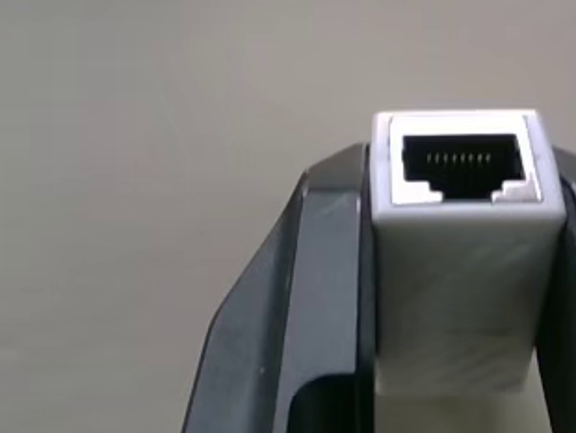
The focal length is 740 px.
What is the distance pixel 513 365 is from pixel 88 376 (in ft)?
0.17

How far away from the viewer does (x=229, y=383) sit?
0.06 metres

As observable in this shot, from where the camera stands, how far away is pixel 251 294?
0.226 feet

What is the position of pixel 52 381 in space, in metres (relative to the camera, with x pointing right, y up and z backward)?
(-0.028, -0.020, -0.096)

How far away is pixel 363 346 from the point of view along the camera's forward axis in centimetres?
6.3

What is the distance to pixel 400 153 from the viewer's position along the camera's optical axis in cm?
7.9

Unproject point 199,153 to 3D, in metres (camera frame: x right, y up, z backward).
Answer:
(-0.014, 0.010, -0.117)

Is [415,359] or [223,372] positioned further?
[415,359]

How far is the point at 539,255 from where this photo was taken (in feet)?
0.25

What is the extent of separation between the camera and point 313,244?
71 mm

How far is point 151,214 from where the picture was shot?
0.362 feet

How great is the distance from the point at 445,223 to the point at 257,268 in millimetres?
19

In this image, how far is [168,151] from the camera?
0.384 feet

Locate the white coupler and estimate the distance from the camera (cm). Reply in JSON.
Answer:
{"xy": [463, 249], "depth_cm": 7.6}

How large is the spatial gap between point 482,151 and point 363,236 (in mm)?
19
